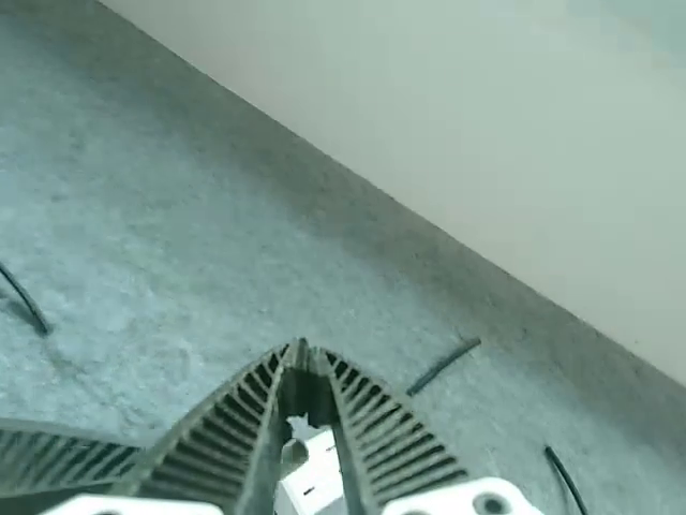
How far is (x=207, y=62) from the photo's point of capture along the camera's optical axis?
0.521 metres

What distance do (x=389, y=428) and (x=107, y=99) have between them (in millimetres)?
385

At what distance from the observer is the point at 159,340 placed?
273mm

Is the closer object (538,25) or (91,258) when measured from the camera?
(91,258)

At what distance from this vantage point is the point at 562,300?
52.9 centimetres

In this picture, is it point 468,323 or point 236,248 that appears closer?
point 236,248

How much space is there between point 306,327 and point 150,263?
0.106 metres

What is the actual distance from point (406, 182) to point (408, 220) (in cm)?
7.6

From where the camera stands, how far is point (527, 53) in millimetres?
407

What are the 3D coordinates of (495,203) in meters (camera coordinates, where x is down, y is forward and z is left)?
(-0.055, 0.493, -0.144)

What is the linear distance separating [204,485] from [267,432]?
15 mm

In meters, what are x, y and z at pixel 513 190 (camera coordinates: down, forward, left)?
(-0.066, 0.477, -0.157)

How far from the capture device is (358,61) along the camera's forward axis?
462 millimetres

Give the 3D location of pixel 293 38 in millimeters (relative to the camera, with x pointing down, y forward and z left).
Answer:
(-214, 472, 60)

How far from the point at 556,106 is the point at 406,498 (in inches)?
16.55

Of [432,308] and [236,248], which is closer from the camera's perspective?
[236,248]

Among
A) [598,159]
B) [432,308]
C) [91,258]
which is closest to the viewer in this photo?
[91,258]

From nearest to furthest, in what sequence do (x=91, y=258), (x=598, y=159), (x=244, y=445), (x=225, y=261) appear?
(x=244, y=445), (x=91, y=258), (x=225, y=261), (x=598, y=159)

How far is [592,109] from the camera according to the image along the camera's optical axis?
413mm

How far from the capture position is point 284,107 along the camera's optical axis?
0.519 meters

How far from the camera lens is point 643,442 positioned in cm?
39.3

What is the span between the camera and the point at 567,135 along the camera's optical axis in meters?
0.432

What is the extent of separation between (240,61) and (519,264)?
36.5 centimetres
